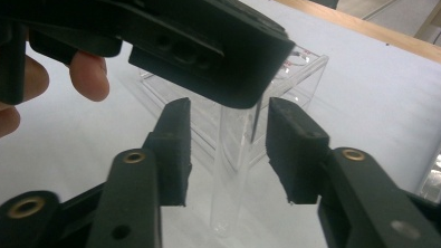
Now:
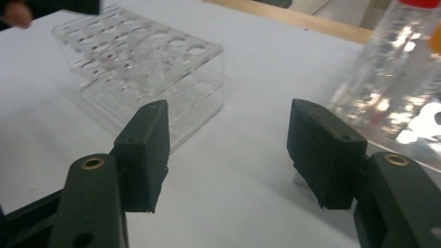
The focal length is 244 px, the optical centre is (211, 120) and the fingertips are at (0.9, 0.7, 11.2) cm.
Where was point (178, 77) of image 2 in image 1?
[281, 91]
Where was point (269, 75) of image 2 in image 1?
[350, 93]
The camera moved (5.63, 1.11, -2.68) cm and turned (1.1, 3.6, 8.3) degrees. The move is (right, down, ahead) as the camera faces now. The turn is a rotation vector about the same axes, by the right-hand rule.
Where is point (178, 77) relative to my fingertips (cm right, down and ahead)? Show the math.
Same point in image 1: (281, 91)
Lens distortion: small
Corrected for the turn = (281, 91) rotated by (-1.1, -3.6, -8.3) degrees = (260, 88)
Disparity in x = 260 − 178 = 82 px
Pixels from centre = 260 − 211 = 49 px
Depth = (focal length × move right − pixels from centre × move ahead) / disparity = (244 × 5.63 − 49 × (-2.68)) / 82 = (1373.72 − (-131.32)) / 82 = 1505.04 / 82 = 18.4 cm
Right of the camera = (x − centre x) × depth / focal length = (178 − 211) × 18.4 / 244 = -2.5 cm
Down from the camera = (y − centre y) × depth / focal length = (77 − 120) × 18.4 / 244 = -3.2 cm
From the fingertips = (right, down, depth) − fingertips = (-2.5, -3.2, 18.4) − (0.9, 0.7, 11.2) = (-3.4, -3.9, 7.2) cm
Would closing now pinch that exact spot? no
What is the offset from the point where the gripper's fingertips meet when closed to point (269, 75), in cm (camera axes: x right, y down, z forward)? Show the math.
Same point in image 1: (350, 93)
Lens distortion: small
Corrected for the turn = (350, 93) rotated by (-1.1, -3.6, -8.3) degrees = (325, 81)
Disparity in x = 325 − 269 = 56 px
Pixels from centre = 325 − 211 = 114 px
Depth = (focal length × move right − pixels from centre × move ahead) / disparity = (244 × 5.63 − 114 × (-2.68)) / 56 = (1373.72 − (-305.52)) / 56 = 1679.24 / 56 = 30.0 cm
Right of the camera = (x − centre x) × depth / focal length = (269 − 211) × 30.0 / 244 = 7.1 cm
Down from the camera = (y − centre y) × depth / focal length = (75 − 120) × 30.0 / 244 = -5.5 cm
From the fingertips = (right, down, depth) − fingertips = (7.1, -5.5, 30.0) − (0.9, 0.7, 11.2) = (6.2, -6.2, 18.8) cm
Would closing now pinch that exact spot? no
